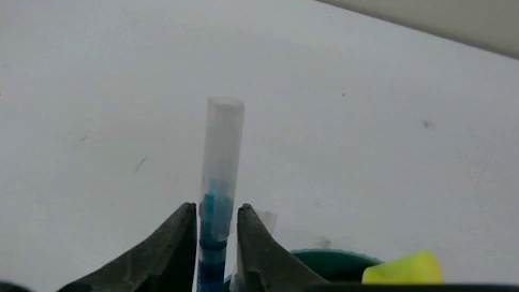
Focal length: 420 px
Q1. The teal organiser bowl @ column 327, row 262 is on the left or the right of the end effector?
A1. right

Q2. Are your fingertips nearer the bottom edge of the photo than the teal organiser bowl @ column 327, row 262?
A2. no

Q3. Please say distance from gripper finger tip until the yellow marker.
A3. 97 mm

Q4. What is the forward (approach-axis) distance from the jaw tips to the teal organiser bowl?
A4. 16 mm

